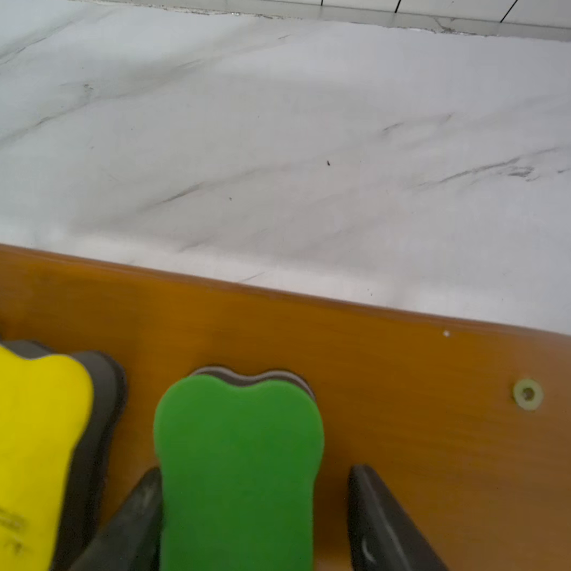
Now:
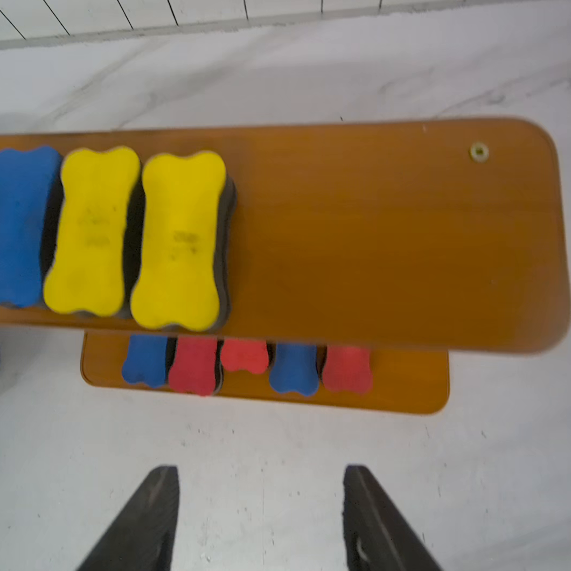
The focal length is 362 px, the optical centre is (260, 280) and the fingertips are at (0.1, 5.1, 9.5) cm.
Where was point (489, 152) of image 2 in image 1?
[543, 396]
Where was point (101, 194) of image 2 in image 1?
out of view
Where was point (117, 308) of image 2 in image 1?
out of view
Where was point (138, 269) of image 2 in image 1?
out of view
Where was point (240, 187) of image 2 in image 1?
[134, 378]
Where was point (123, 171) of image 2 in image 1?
out of view
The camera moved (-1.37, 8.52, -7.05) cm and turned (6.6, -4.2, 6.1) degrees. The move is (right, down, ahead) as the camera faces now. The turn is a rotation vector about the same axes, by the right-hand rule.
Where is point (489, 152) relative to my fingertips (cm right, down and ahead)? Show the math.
In image 1: (543, 396)
Lens distortion: small
Without the rotation = (543, 396) rotated by (-6.6, 4.2, -6.1) degrees = (617, 417)
Parallax in y = 417 − 152 = 265 px
Pixels from centre = 417 − 280 = 137 px
Depth = (focal length × move down − pixels from centre × move ahead) ÷ parallax = (362 × 8.52 − 137 × (-7.05)) ÷ 265 = (3084.24 − (-965.85)) ÷ 265 = 4050.09 ÷ 265 = 15.3 cm
Right of the camera ≈ 9.7 cm
Down from the camera ≈ -5.1 cm
From the fingertips = (right, down, depth) − fingertips = (9.7, -5.1, 15.3) − (0.1, 5.1, 9.5) = (9.6, -10.2, 5.8) cm
Between the fingers? no
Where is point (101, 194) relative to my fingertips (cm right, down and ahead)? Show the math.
In image 1: out of view, so can't triangulate
Estimated depth ≈ 16.1 cm
Right of the camera ≈ -7.1 cm
Down from the camera ≈ -3.6 cm
From the fingertips = (right, down, depth) − fingertips = (-7.1, -3.6, 16.1) − (0.1, 5.1, 9.5) = (-7.2, -8.7, 6.6) cm
Between the fingers? no
